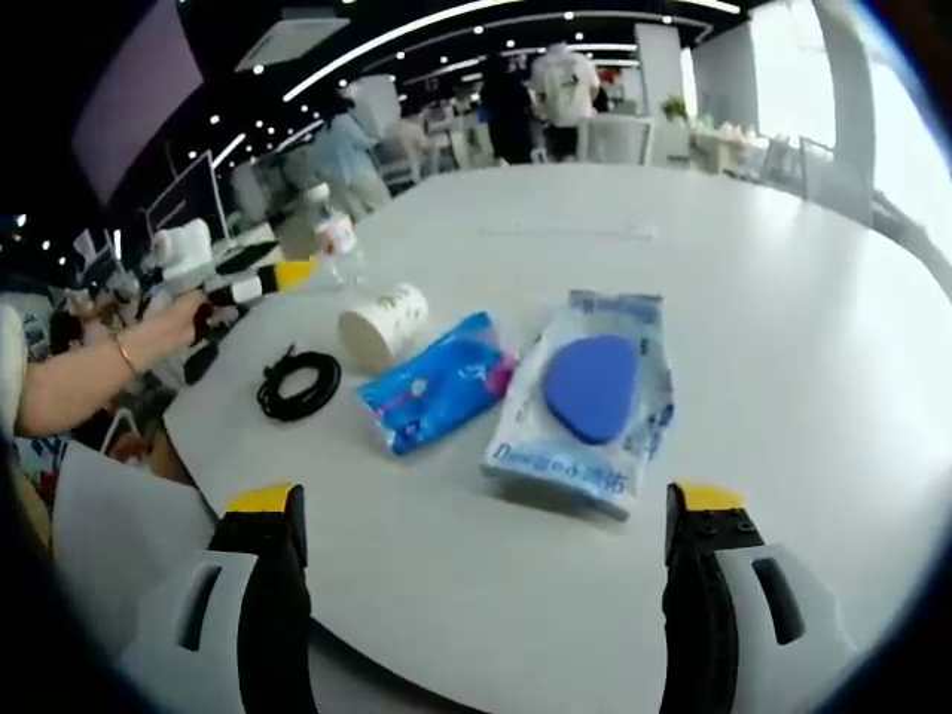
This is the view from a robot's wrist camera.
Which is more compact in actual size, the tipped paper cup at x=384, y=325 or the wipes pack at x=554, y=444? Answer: The tipped paper cup.
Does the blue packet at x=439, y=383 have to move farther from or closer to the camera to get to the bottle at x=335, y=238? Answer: Farther.
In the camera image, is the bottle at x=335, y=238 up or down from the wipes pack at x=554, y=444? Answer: Up.
